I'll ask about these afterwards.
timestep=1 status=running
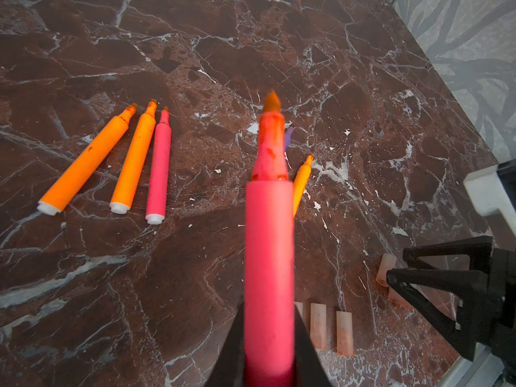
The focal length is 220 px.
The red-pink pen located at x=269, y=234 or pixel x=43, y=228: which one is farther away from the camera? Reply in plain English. Farther: pixel x=43, y=228
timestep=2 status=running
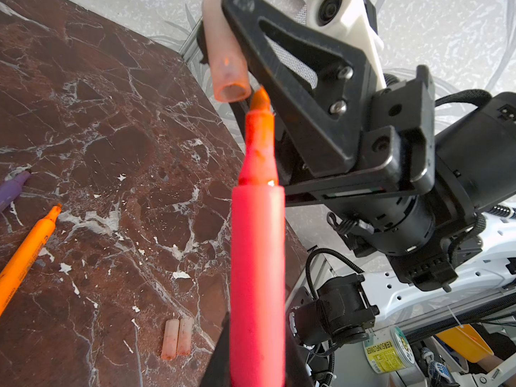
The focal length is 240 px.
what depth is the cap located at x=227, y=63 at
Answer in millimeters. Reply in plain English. It's 93 millimetres away.
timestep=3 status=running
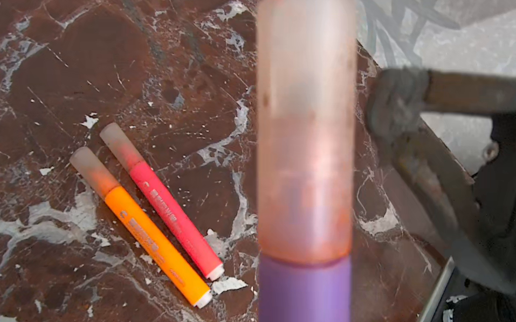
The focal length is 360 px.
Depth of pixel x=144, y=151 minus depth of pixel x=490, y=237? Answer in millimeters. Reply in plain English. 205 millimetres.
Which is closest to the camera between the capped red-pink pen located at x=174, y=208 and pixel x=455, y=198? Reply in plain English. Closer: pixel x=455, y=198
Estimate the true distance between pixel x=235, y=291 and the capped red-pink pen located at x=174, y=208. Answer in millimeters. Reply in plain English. Straight line: 75 millimetres.
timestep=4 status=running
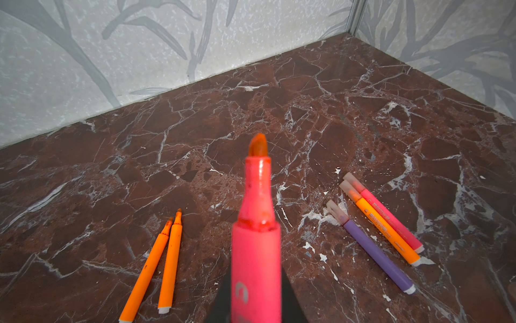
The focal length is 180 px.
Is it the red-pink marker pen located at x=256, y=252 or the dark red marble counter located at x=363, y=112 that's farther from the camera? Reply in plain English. It's the dark red marble counter.
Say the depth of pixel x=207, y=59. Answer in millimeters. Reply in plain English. Its depth is about 514 millimetres.
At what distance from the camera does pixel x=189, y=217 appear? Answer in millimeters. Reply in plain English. Somewhere near 290 millimetres.
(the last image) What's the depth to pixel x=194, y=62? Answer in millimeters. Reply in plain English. Around 503 millimetres.
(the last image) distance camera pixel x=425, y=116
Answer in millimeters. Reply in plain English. Roughly 397 millimetres.
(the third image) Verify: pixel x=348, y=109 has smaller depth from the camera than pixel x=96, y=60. Yes
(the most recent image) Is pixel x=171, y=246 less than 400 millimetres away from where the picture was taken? Yes
